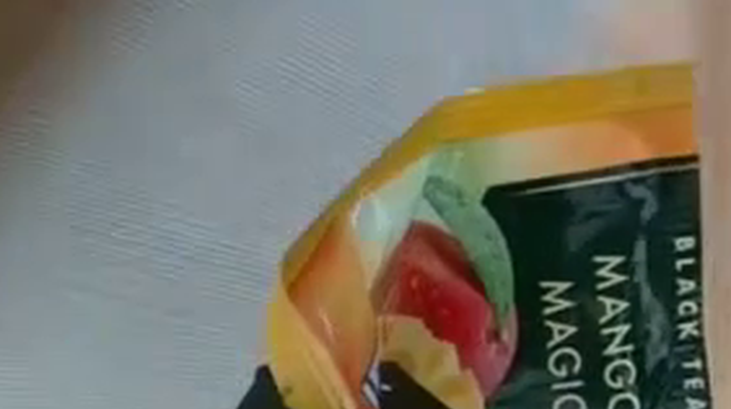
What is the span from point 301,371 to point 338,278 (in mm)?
11

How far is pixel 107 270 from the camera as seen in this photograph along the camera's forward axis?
14.7cm

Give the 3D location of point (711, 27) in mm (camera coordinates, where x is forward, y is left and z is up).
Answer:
(135, -51, 26)

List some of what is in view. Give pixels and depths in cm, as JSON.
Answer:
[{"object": "orange-yellow mango tea sachet", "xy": [545, 324], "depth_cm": 11.6}]

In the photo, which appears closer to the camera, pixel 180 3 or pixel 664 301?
pixel 664 301

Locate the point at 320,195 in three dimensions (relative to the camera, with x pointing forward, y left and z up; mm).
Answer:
(143, 8, 1)

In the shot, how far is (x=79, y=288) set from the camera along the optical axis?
148 mm

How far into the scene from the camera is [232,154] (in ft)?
0.47

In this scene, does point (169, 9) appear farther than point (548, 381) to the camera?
Yes

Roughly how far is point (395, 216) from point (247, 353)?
5.7 cm

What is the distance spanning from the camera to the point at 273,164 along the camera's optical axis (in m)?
0.14

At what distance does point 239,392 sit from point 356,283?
64mm

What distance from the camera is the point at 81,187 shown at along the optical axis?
0.14m

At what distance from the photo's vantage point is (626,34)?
0.14m

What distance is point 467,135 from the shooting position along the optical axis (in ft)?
0.37

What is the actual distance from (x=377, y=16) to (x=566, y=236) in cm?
4.8

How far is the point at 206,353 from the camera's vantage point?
14.8 centimetres
